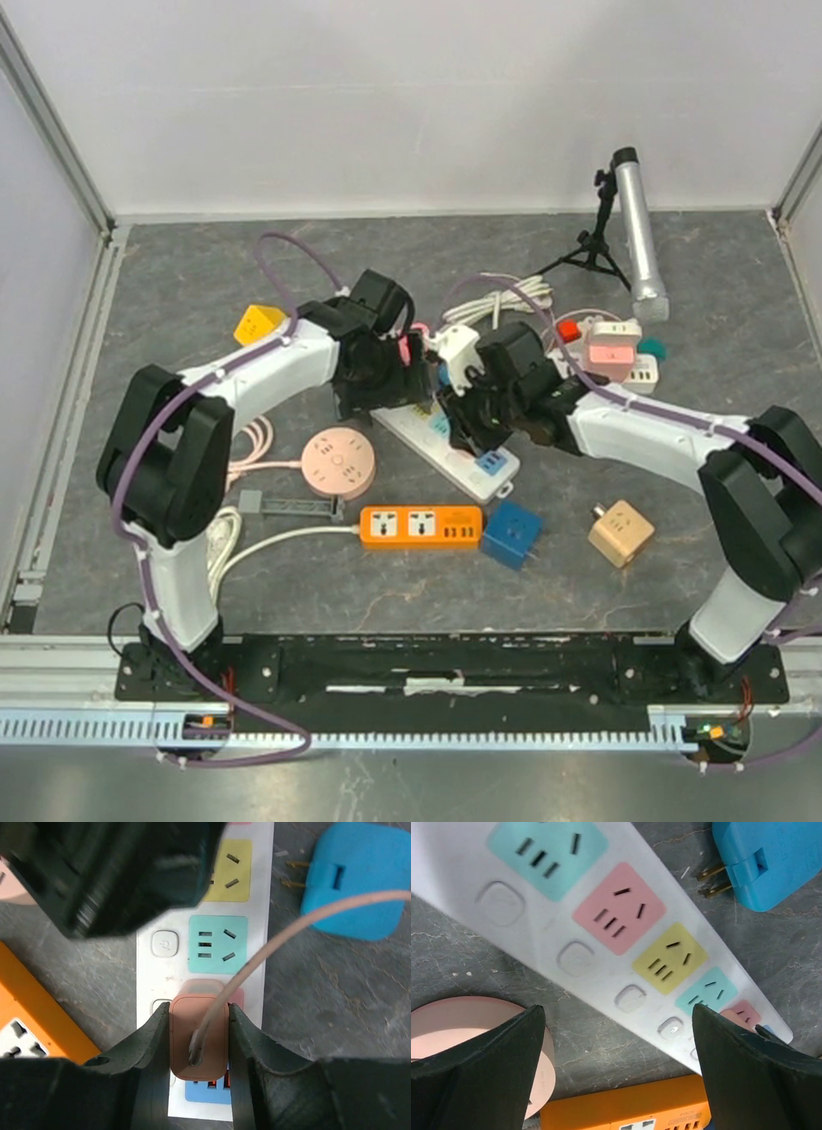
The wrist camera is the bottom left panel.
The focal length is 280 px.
depth from camera for the salmon-pink plug at pixel (185, 1043)
(Unit: m) Format: JSON
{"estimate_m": 0.127}
Is the white power strip at pixel (151, 976) nearer to the camera than the dark mass at pixel (100, 867), or the other way round? Format: JSON
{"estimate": "dark mass"}
Between the spot at (322, 890) and the spot at (80, 858), which is at greater depth? Format: JSON
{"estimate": "spot at (322, 890)"}
Does the spot at (120, 1043) lie beyond 0.04m of the camera? Format: JSON
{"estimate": true}
